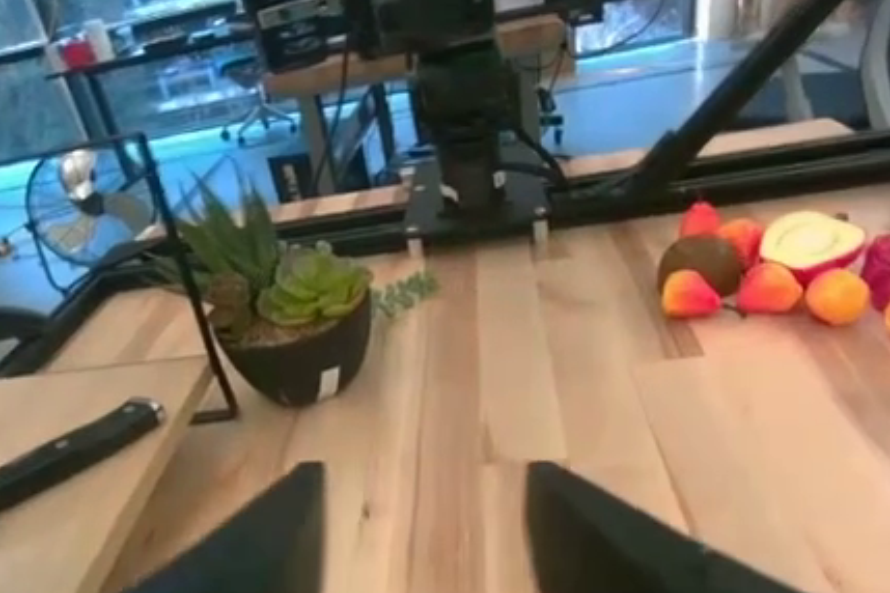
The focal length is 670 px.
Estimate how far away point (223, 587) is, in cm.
6.4
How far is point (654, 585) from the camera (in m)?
0.067
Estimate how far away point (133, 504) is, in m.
0.316
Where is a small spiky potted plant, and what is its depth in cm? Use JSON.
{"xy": [285, 291], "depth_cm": 40.8}
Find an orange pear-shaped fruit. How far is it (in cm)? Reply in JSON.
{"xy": [770, 293], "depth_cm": 40.6}
